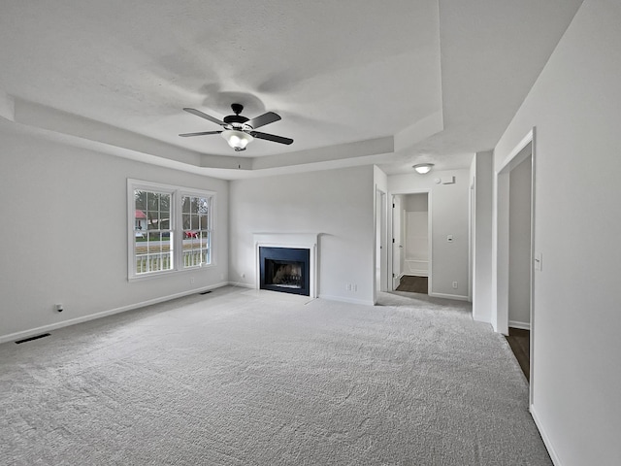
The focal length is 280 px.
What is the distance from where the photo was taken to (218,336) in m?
3.58

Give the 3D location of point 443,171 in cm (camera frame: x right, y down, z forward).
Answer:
(263, -121, 558)

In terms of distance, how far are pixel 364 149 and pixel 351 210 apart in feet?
3.78

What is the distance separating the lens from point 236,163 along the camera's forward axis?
217 inches

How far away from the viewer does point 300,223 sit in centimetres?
575

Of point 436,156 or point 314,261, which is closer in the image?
point 436,156

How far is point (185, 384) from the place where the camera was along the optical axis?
8.20 ft

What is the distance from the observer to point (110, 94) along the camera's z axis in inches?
113

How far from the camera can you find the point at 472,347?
327 centimetres

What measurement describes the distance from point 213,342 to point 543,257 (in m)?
3.33

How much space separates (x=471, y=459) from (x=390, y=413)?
56 cm

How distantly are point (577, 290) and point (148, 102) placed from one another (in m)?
3.91

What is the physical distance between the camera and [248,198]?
641cm

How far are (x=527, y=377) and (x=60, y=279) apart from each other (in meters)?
5.64

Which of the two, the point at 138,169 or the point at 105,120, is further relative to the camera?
the point at 138,169

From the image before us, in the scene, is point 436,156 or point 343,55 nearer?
point 343,55

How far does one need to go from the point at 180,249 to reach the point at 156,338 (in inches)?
93.5

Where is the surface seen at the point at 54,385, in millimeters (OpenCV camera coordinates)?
(-2232, 1334, 2475)

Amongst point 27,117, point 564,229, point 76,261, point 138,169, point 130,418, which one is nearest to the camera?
point 564,229

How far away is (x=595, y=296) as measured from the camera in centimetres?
129

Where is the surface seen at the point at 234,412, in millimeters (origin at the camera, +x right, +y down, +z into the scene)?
(-574, 1350, 2137)

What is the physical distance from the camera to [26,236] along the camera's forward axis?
11.7 feet

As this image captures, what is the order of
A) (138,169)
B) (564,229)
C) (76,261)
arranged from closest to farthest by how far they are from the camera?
(564,229) → (76,261) → (138,169)
